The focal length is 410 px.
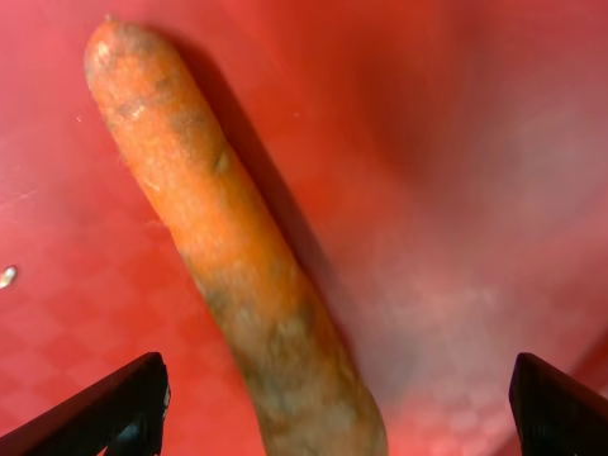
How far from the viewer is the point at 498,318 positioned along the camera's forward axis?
0.135 meters

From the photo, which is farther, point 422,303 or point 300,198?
point 422,303

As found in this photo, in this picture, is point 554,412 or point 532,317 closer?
point 554,412

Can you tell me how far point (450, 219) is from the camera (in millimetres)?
114

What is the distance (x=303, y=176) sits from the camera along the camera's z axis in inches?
4.09

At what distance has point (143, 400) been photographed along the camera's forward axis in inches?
3.46

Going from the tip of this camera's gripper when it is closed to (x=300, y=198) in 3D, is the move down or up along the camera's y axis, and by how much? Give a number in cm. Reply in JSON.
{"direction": "up", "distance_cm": 4.2}

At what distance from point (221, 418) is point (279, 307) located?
74mm

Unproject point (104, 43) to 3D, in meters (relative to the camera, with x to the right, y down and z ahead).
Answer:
(-0.036, -0.034, 0.078)

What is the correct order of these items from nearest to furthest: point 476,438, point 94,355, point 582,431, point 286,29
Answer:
1. point 582,431
2. point 286,29
3. point 94,355
4. point 476,438

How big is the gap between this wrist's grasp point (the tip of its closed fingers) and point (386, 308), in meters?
0.039

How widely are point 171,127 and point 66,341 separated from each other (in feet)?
0.261

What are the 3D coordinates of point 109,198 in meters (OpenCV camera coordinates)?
(-0.046, -0.007, 0.103)

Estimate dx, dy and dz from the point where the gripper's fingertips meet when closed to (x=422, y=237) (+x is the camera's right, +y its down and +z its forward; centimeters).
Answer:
(2.6, -3.1, 2.1)

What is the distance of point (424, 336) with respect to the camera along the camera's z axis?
13.6 cm

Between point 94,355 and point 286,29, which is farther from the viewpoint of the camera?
point 94,355

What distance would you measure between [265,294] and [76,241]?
51mm

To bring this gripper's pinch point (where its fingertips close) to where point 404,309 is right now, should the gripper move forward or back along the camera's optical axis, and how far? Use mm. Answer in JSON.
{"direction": "forward", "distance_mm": 34}

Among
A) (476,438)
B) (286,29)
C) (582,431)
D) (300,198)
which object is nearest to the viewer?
(582,431)

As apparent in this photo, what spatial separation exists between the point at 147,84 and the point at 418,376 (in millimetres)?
127

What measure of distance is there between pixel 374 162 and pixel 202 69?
4.5 cm

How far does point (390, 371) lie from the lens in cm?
14.3

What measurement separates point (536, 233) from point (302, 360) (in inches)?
3.13

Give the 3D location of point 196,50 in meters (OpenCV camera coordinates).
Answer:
(-0.022, -0.037, 0.088)

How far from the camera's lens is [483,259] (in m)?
0.122

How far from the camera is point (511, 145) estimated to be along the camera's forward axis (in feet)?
0.340

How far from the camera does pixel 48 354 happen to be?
12.6 cm
